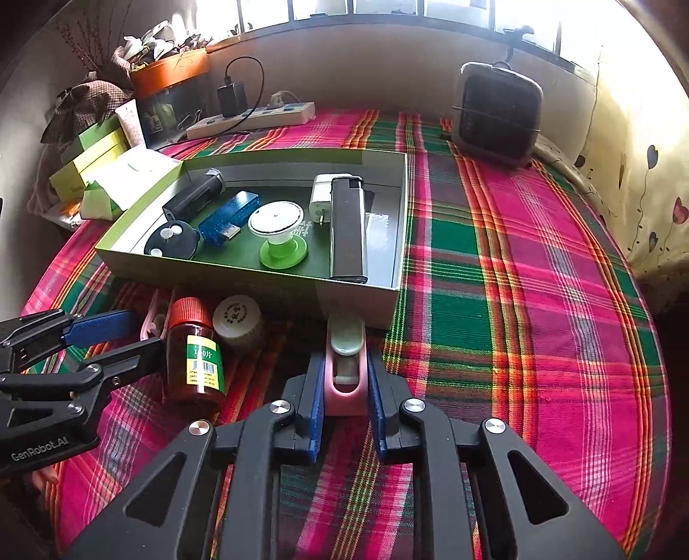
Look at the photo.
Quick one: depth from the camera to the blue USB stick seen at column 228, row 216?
It's 18.7 cm away.
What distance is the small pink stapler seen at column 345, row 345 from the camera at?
11.1 cm or so.
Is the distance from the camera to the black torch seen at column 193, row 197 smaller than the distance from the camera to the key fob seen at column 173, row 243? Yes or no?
No
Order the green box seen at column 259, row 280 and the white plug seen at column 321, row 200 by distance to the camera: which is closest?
It's the green box.
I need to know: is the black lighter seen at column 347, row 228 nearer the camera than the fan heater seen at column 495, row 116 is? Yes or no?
Yes
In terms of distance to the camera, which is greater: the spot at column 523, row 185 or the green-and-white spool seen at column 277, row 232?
Probably the spot at column 523, row 185.
